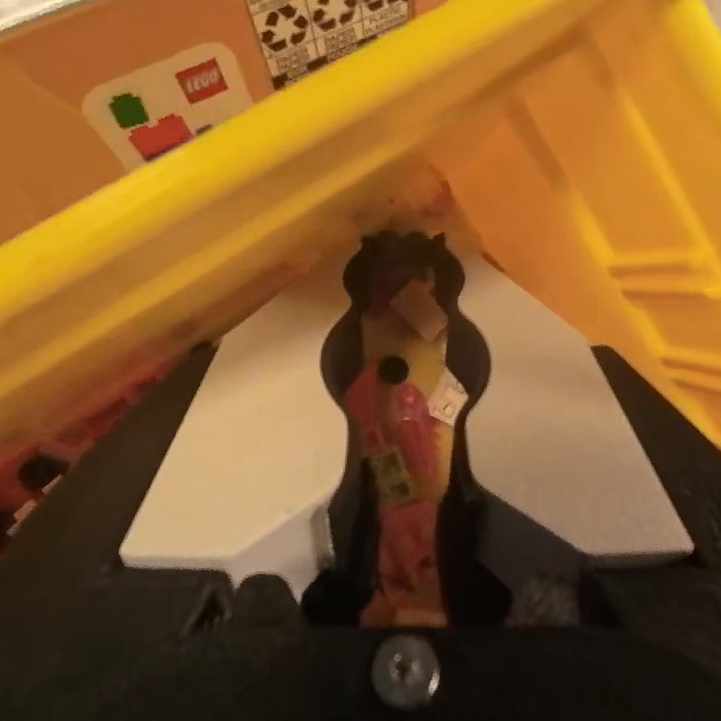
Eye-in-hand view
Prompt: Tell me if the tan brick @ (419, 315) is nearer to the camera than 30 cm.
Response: yes

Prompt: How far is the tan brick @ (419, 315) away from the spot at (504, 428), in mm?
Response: approximately 73 mm

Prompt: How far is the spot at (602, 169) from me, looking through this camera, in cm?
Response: approximately 9.3 cm

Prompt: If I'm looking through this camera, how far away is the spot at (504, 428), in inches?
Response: approximately 3.1 in

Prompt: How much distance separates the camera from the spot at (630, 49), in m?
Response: approximately 0.071 m

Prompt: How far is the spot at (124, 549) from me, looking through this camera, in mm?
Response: approximately 70 mm

